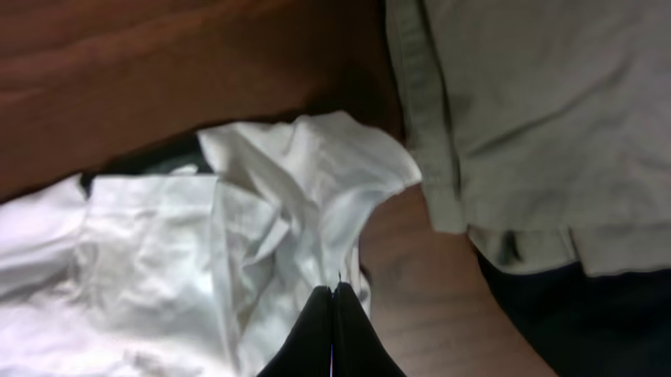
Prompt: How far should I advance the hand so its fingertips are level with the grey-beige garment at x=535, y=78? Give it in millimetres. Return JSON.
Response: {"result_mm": 97}

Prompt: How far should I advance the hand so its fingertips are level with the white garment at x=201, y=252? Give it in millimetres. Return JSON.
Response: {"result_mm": 107}

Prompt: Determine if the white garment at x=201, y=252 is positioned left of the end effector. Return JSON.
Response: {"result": true}

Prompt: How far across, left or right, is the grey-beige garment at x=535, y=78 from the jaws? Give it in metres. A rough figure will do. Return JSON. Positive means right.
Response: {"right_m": 0.10}

